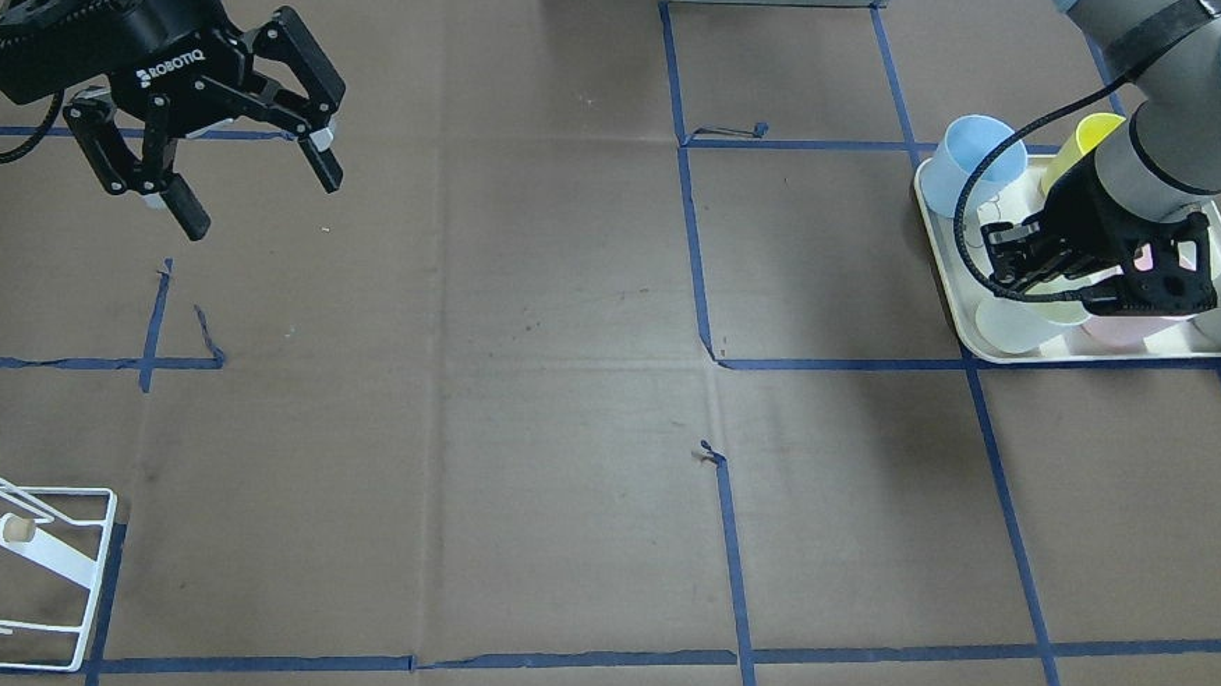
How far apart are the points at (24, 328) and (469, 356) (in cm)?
39.3
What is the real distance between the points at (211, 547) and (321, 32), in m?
0.529
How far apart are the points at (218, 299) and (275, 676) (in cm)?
32.1
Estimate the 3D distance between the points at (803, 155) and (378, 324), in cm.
46.0
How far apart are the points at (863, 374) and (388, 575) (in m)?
0.446
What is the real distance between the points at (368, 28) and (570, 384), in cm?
44.3
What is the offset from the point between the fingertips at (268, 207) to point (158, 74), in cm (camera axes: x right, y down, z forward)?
-4.7, -7.1, -4.9
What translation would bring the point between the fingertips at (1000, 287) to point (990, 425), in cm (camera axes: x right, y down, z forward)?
-0.2, 12.2, 1.3
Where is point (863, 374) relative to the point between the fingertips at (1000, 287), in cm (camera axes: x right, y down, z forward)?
-10.8, 7.9, 2.8
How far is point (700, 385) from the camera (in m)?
0.858
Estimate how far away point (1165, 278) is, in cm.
65.4
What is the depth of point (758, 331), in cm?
88.5
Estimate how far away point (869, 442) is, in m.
0.837
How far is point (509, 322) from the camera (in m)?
0.876
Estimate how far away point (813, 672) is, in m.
0.744
